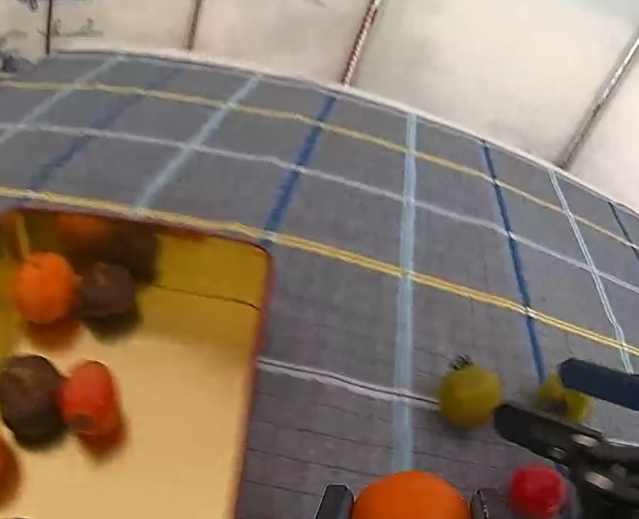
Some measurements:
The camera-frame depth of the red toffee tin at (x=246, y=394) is 24 cm.
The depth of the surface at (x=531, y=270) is 40 cm.
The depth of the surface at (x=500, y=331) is 32 cm.
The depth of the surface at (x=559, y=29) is 77 cm.
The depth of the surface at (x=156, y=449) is 21 cm.
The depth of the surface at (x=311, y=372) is 26 cm.
